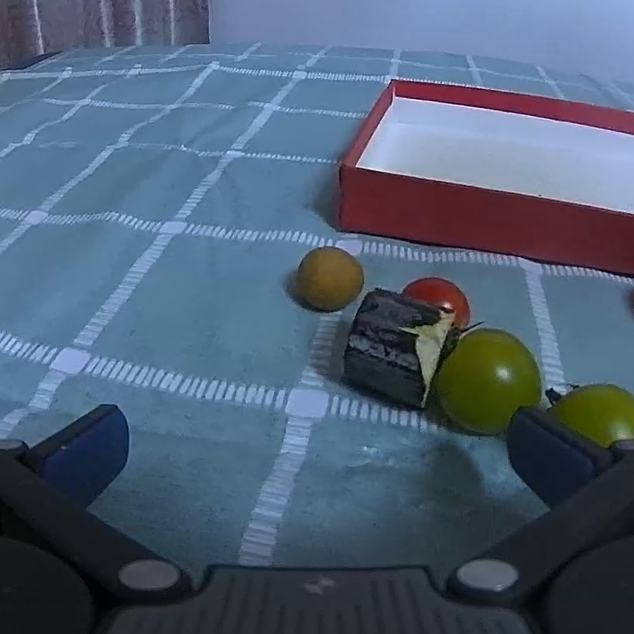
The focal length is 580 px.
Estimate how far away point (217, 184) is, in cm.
33.3
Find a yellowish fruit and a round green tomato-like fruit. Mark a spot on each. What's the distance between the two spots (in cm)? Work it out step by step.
Yellowish fruit: at (328, 274), depth ≈ 22.5 cm
Round green tomato-like fruit: at (491, 375), depth ≈ 16.8 cm
Offset across the image ≈ 5.7 cm
Depth offset = 22.5 - 16.8 = 5.7 cm
Distance = sqrt(offset across the image^2 + depth offset^2) = sqrt(5.7^2 + 5.7^2) = 8.1 cm
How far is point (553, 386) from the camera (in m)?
0.20
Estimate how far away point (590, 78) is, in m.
0.64
